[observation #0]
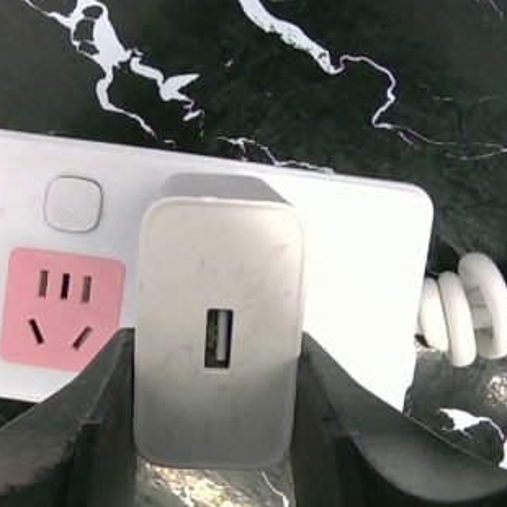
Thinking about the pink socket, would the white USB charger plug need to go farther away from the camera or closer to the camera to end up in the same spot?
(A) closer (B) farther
(B)
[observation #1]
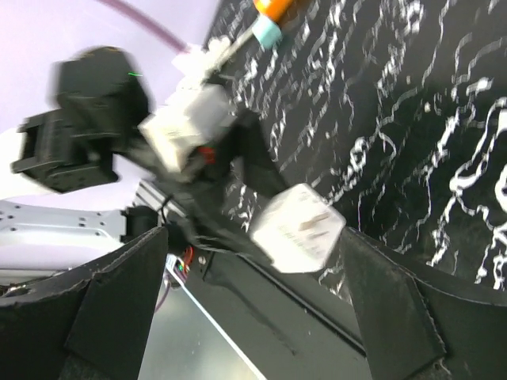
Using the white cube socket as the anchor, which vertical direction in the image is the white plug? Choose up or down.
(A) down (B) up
(A)
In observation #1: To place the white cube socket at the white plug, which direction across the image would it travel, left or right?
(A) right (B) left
(A)
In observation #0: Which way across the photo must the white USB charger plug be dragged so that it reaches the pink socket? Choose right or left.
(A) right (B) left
(B)
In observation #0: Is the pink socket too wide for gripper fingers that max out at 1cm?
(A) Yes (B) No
(A)
